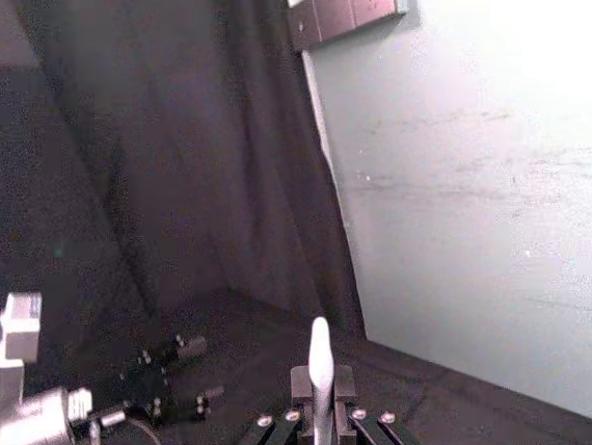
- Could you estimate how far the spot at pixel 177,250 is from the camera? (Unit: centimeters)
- 89.1 cm
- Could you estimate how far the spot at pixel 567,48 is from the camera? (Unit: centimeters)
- 56.2 cm
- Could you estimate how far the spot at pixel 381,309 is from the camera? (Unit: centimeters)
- 100.1 cm
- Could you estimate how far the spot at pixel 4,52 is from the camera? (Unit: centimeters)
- 66.3 cm
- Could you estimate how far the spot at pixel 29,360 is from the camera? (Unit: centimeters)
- 33.5 cm
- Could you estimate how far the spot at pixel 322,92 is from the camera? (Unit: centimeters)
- 90.4 cm
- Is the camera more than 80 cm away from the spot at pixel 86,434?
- no
